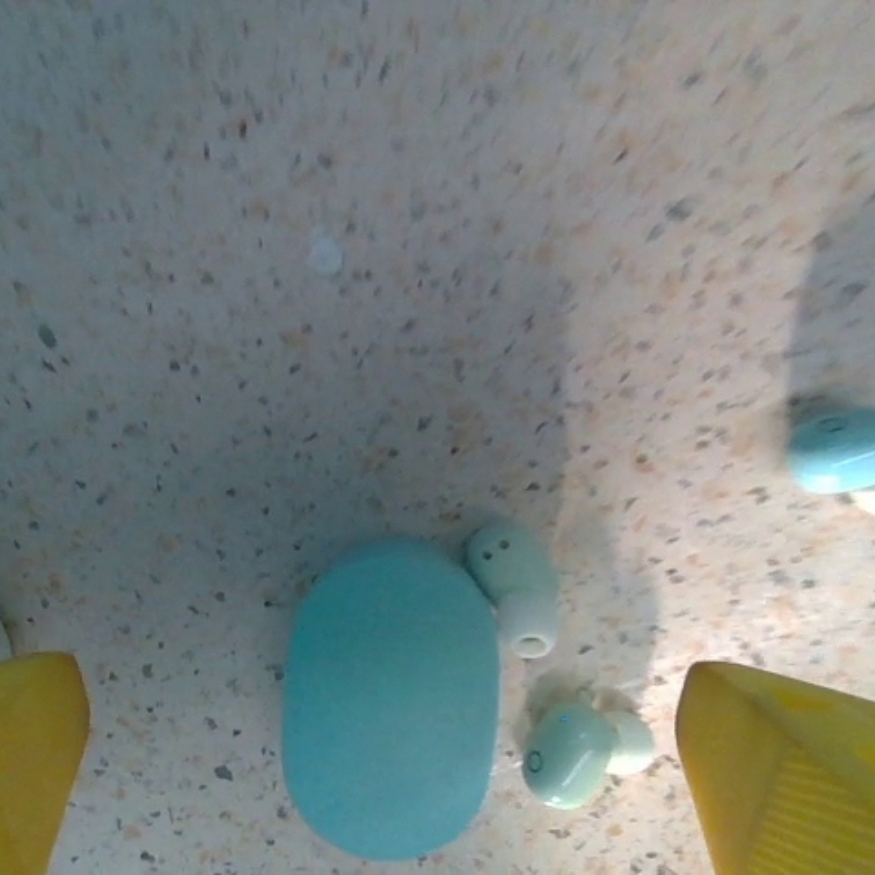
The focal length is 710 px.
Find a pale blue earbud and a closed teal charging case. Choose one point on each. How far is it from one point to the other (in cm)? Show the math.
Pale blue earbud: at (850, 452), depth: about 13.2 cm
Closed teal charging case: at (391, 697), depth: about 13.0 cm
Gap across the image: about 9.7 cm
Depth gap = 13.2 - 13.0 = 0.2 cm
Straight-line distance = sqrt(gap across the image^2 + depth gap^2) = sqrt(9.7^2 + 0.2^2) = 9.7 cm
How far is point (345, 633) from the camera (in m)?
0.130
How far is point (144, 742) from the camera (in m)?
0.161
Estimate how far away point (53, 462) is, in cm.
15.8
